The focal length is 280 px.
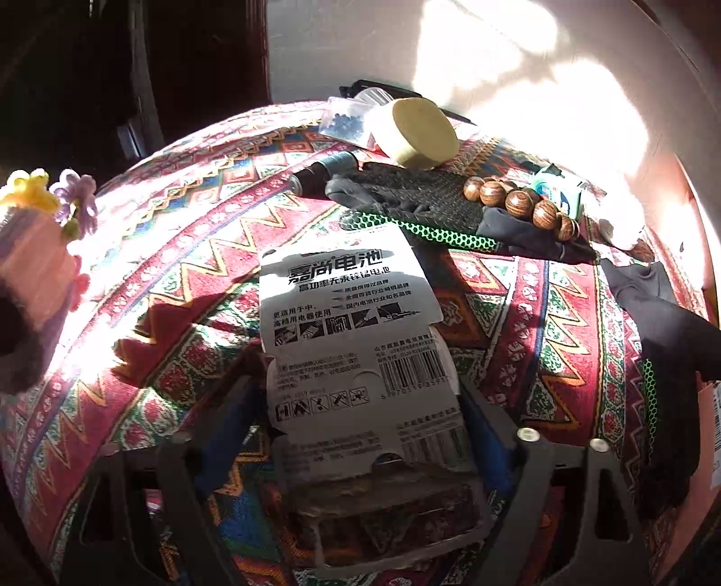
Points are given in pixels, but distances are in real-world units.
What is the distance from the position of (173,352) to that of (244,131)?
37.4 centimetres

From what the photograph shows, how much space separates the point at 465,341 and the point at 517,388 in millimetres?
38

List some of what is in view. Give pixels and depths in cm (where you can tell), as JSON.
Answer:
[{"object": "dark spool", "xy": [325, 173], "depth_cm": 20.9}, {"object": "battery card", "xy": [347, 310], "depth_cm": 11.8}, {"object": "cream round block", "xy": [418, 131], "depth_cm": 20.9}, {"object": "black knit glove", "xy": [405, 198], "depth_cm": 18.8}, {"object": "small green box", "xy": [559, 193]}]

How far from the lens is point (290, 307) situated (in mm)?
121

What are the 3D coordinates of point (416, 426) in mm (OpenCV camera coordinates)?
(22, 44, 91)

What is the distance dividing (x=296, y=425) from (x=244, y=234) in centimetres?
14.4

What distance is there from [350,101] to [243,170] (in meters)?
0.137

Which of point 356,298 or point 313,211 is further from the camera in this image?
point 313,211

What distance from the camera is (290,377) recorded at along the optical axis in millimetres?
103

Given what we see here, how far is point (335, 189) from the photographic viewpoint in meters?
0.193

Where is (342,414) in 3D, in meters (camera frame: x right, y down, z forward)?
(-0.004, 0.040, 0.095)

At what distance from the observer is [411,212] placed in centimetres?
17.8

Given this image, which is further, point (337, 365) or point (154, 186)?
point (154, 186)

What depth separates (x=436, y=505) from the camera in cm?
7.6

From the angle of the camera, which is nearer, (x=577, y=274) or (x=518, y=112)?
(x=577, y=274)

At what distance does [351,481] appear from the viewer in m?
0.081

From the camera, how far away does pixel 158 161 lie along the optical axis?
30.4 cm

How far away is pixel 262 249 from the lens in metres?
0.174
